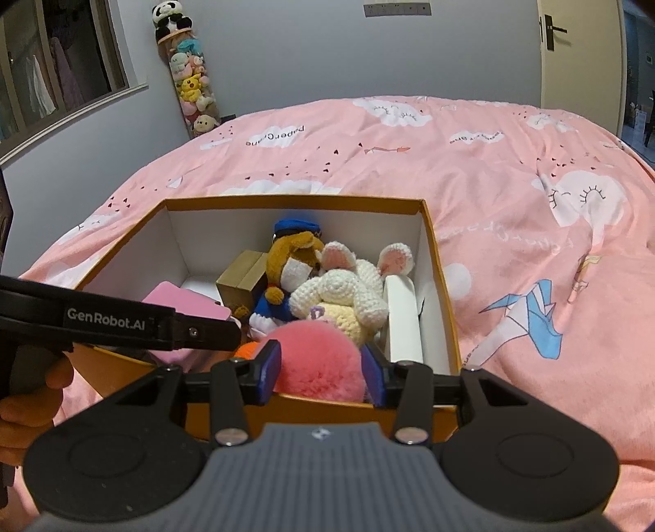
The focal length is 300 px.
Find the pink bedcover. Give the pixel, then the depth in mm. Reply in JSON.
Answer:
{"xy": [491, 184], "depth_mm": 362}

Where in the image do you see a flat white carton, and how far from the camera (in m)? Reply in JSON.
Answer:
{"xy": [403, 315], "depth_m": 0.241}

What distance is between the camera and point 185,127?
6.472 feet

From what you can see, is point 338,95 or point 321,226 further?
point 338,95

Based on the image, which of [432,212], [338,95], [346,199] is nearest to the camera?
[346,199]

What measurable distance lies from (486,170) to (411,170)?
0.12 meters

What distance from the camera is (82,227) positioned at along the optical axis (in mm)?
543

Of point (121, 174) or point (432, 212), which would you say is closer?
point (432, 212)

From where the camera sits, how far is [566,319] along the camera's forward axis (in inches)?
7.80

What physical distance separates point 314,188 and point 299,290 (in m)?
0.29

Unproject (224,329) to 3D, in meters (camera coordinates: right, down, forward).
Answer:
(-0.058, 0.032, 0.174)

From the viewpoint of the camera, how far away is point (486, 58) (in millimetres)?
1372

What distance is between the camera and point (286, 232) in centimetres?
28.5

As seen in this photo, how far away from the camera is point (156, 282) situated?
1.057ft

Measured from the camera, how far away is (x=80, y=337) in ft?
0.28

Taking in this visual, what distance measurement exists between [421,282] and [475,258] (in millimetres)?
71

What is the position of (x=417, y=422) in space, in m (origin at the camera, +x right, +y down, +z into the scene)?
(0.021, 0.033, 0.061)

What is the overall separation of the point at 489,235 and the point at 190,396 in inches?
11.86

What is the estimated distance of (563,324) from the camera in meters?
0.20
